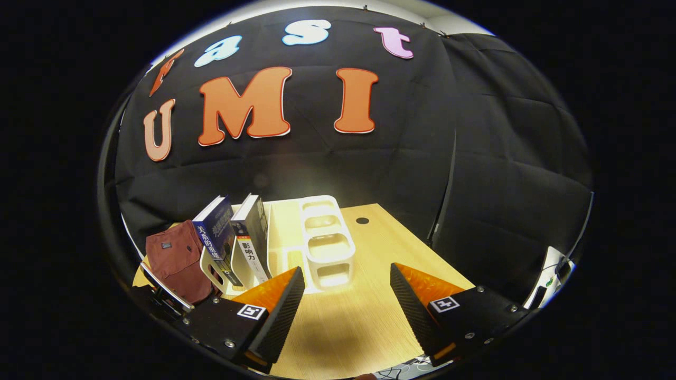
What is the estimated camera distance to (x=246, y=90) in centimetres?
40.1

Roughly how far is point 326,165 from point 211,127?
47.8 cm

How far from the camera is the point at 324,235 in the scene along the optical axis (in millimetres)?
369

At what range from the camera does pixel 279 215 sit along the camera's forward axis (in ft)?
1.526

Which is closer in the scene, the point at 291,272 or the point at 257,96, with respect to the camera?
the point at 291,272

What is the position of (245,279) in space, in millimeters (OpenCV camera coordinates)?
(-228, 235, 316)

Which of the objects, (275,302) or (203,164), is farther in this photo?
(203,164)

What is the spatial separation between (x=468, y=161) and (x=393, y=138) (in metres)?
0.423

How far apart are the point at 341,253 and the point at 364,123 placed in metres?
0.524

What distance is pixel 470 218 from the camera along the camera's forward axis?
2.249 ft

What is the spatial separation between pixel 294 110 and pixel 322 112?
0.097 m

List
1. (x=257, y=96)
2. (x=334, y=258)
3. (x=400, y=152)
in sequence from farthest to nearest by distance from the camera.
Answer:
1. (x=400, y=152)
2. (x=257, y=96)
3. (x=334, y=258)

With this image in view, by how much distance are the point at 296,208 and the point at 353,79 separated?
556 millimetres

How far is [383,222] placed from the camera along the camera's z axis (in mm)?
666

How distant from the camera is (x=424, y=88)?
1.852 ft

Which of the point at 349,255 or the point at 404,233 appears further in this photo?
the point at 404,233

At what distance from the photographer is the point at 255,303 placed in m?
0.075

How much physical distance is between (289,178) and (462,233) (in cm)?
93.9

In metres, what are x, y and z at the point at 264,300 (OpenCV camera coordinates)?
(-0.048, 0.078, 0.082)

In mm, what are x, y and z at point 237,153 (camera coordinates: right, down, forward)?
(-366, -166, 514)

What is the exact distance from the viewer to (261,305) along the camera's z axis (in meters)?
0.074

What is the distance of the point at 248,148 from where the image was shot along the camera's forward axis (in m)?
0.517

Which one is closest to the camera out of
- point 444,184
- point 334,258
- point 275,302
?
point 275,302
